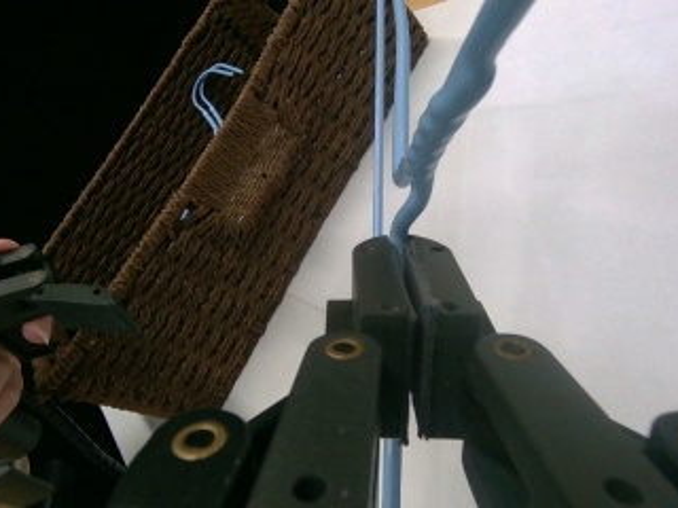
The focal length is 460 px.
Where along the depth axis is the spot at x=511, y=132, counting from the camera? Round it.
28 cm.
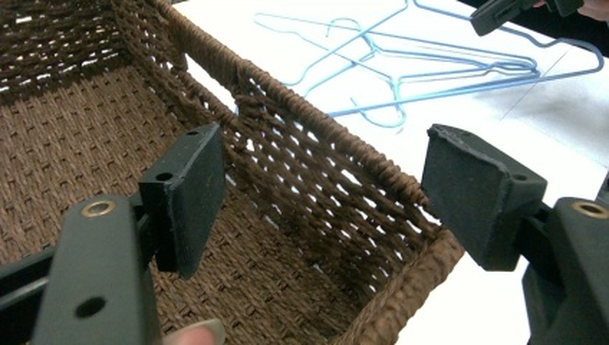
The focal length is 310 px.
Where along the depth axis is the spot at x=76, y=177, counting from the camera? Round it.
25 cm.
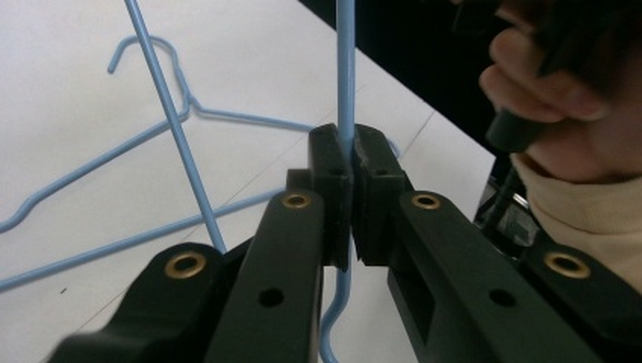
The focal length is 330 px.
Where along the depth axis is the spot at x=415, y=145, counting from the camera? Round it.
40 cm.
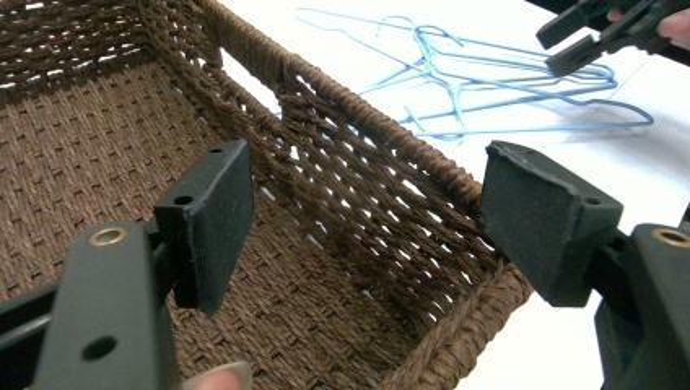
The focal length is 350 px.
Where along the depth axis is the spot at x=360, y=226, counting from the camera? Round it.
19 cm.
